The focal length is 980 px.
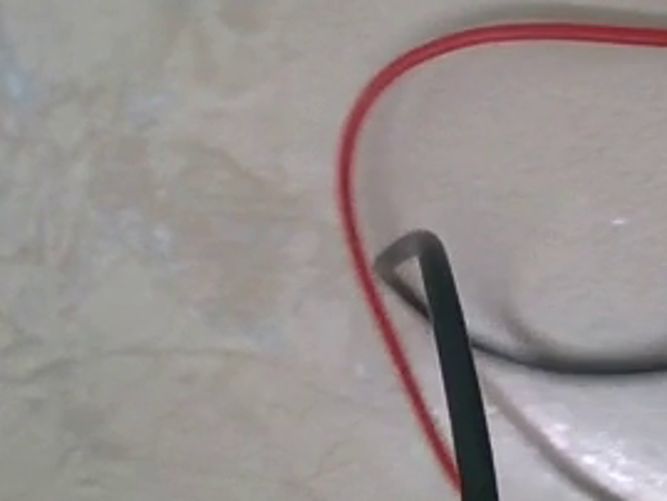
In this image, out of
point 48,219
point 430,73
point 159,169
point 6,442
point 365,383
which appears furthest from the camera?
point 6,442

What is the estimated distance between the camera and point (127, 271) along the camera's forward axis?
0.865 feet

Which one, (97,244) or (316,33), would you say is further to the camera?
(97,244)

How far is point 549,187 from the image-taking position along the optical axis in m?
0.189

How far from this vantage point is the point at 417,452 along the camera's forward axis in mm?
218

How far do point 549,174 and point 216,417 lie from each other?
4.37 inches

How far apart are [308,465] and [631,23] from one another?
0.418ft

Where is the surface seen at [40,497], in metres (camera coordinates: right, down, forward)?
(-0.083, 0.071, 0.300)

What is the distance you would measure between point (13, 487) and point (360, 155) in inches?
6.38

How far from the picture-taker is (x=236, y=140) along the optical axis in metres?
0.235

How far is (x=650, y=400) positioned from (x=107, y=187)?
150 mm

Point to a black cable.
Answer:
(464, 425)

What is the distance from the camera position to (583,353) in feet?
0.623

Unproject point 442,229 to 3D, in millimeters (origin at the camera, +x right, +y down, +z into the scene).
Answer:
(23, -4, 205)

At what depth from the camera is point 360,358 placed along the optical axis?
22.3 cm

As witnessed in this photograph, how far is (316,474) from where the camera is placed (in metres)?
0.236

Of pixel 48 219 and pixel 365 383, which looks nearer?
pixel 365 383

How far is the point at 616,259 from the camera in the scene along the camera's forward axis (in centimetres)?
18.3
